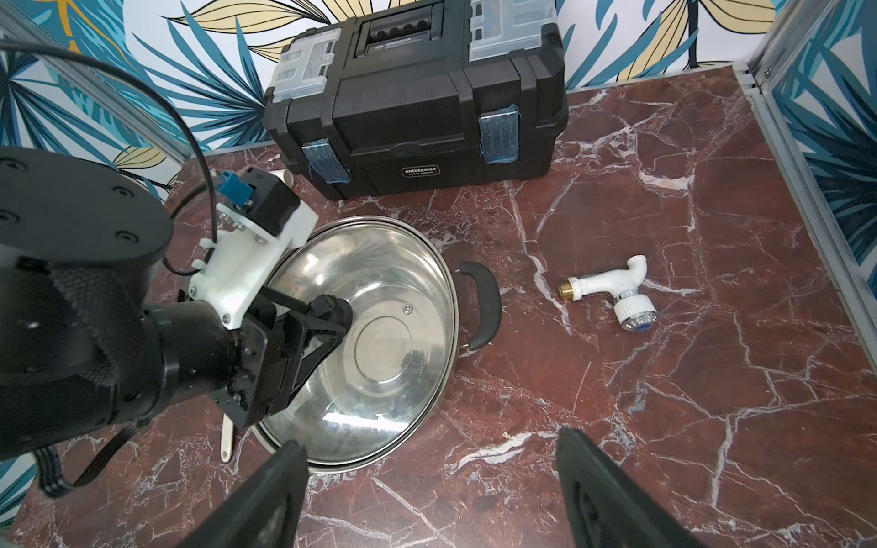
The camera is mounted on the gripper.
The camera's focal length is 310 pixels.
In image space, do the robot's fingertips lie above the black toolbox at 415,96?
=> no
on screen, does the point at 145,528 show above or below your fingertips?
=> below
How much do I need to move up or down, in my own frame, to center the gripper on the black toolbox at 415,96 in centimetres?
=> up by 9.6
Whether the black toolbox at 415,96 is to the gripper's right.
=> no
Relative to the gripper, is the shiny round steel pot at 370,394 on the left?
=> yes
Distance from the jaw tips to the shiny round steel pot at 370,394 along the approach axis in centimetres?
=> 23.9
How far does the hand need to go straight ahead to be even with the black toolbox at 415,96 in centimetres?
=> 35.6
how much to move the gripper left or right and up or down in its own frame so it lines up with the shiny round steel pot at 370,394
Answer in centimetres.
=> left by 8.5, then down by 23.9
